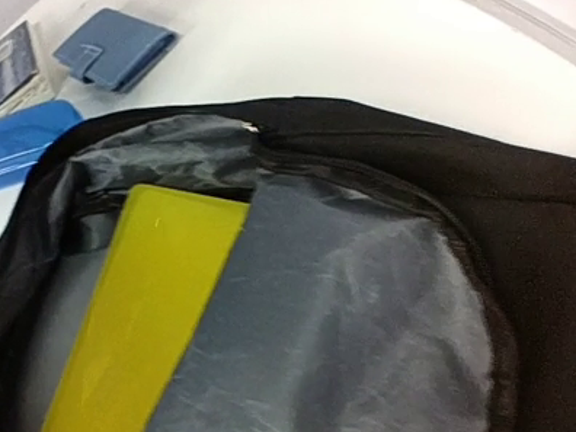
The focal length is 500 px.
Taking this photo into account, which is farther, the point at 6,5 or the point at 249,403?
the point at 6,5

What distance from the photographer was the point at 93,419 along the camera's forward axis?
0.775 ft

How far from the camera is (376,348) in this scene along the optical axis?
0.648ft

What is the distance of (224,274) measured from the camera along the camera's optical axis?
0.749 ft

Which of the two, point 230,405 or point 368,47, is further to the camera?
point 368,47

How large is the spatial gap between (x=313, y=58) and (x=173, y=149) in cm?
14.6

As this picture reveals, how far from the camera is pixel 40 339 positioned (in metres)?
0.274

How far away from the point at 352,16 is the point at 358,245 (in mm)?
239

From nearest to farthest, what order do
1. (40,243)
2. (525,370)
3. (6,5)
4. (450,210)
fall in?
(525,370) < (450,210) < (40,243) < (6,5)

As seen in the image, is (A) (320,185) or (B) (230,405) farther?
(A) (320,185)

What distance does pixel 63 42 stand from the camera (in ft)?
1.412

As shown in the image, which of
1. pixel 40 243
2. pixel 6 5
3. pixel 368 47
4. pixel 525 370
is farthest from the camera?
pixel 6 5

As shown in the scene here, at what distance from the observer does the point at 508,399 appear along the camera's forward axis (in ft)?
0.588

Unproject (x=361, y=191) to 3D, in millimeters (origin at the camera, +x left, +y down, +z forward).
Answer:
(-34, -12, 231)

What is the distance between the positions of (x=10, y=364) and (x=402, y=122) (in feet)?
0.879

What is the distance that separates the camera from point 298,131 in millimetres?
255

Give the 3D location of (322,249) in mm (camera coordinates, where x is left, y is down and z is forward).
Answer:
(-15, 14, 219)

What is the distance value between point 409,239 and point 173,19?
33.0 cm

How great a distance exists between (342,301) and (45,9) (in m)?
0.512

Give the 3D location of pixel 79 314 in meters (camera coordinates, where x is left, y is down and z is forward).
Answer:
(0.124, 0.059, 0.277)

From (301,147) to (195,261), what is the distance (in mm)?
83

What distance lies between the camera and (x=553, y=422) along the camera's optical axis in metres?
0.175

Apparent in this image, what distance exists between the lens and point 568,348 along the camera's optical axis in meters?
0.186
